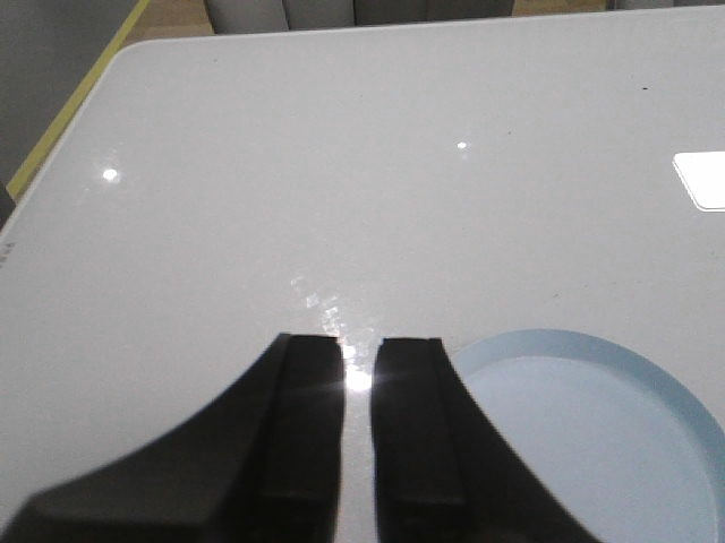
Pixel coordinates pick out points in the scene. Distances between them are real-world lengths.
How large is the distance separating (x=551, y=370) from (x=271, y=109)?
0.406m

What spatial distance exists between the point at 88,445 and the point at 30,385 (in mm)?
73

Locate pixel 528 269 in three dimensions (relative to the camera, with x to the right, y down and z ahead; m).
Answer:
(0.128, 0.018, 0.433)

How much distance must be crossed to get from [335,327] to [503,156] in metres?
0.244

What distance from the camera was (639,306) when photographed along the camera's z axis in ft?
1.324

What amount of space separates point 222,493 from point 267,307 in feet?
1.199

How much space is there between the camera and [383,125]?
57.9 cm

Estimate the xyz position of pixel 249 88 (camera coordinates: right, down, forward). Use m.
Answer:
(-0.132, -0.183, 0.647)

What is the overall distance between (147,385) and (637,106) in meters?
0.522

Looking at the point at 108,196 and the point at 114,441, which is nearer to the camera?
the point at 114,441

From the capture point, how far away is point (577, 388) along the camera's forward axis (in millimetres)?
362

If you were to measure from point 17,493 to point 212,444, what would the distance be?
0.346 metres

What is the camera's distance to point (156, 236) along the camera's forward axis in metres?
0.486

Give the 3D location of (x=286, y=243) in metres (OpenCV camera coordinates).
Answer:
(-0.066, -0.002, 0.471)

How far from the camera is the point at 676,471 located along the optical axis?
323 millimetres

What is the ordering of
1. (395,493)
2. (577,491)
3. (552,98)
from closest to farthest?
(395,493)
(577,491)
(552,98)

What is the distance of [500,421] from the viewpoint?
1.147ft

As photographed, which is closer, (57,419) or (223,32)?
(57,419)

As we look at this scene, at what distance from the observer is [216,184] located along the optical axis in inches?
20.86

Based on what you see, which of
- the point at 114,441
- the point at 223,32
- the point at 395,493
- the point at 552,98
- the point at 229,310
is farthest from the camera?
the point at 223,32

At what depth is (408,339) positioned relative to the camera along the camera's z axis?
0.114m

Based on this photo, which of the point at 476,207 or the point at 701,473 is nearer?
the point at 701,473

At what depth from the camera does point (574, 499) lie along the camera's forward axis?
1.035ft
